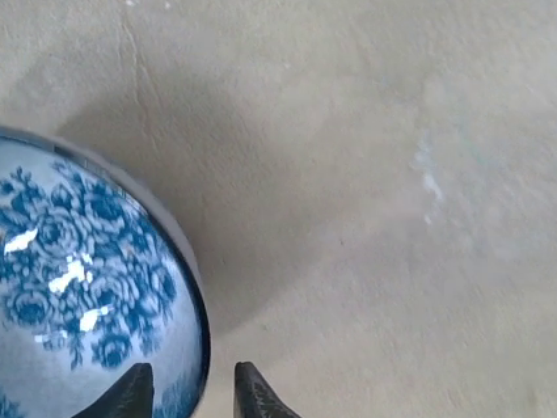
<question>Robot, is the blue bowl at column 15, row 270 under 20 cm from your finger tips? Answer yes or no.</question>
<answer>Yes</answer>
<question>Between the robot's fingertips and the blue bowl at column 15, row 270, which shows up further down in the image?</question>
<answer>The robot's fingertips</answer>
